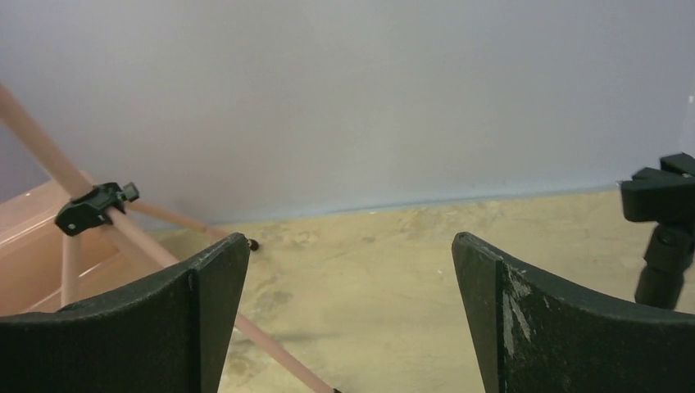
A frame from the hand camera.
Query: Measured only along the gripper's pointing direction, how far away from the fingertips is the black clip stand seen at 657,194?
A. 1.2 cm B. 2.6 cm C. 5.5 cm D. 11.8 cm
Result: C. 5.5 cm
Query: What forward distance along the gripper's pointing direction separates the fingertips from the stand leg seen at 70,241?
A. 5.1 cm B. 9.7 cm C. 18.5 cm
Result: B. 9.7 cm
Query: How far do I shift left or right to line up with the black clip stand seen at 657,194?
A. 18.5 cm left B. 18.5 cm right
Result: B. 18.5 cm right
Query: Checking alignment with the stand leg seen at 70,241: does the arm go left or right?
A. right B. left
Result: B. left
